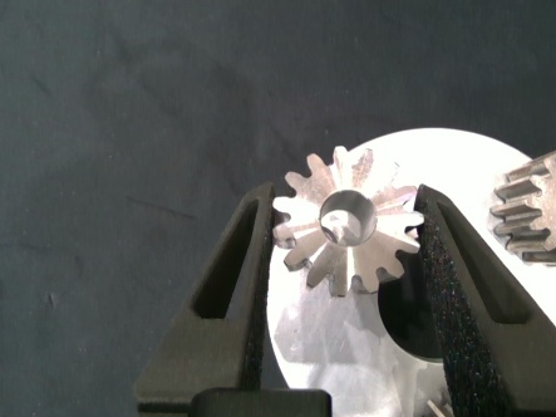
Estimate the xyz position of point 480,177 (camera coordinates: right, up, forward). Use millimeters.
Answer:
(82, 13, 159)

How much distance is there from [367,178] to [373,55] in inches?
3.56

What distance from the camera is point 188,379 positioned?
6.7 cm

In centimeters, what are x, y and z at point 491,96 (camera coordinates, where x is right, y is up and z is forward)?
(9.4, 4.9, 17.1)

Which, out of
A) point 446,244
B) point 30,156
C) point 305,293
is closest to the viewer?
point 446,244

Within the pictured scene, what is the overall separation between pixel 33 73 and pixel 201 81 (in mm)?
73

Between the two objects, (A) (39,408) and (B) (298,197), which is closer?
(B) (298,197)

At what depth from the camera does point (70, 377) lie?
168 mm

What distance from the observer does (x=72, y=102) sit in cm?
18.1

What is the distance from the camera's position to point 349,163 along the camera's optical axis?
0.362 feet

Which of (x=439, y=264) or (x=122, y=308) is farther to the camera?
(x=122, y=308)

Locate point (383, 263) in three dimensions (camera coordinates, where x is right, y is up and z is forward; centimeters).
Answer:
(2.8, -1.4, 10.6)

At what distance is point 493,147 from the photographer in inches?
6.25

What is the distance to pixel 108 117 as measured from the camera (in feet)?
0.587

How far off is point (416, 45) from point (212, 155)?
10.1cm

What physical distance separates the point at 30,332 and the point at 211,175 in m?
0.096

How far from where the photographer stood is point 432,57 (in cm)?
17.5

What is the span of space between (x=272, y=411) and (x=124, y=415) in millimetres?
131

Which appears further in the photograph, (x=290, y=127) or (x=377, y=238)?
(x=290, y=127)

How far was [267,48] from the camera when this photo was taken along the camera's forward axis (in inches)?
7.03

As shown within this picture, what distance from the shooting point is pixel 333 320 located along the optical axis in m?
0.156

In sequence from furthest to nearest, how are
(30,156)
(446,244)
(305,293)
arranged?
(30,156), (305,293), (446,244)

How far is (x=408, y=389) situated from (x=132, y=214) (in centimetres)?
13.1
